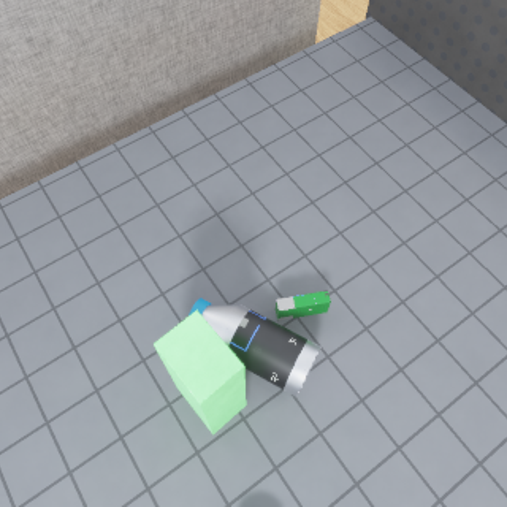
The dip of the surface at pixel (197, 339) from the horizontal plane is 0°.
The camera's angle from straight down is 27°.
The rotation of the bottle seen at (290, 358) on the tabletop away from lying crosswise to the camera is 29°.
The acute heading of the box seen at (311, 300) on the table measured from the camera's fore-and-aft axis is 79°.
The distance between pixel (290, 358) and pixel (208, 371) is 13 centimetres.
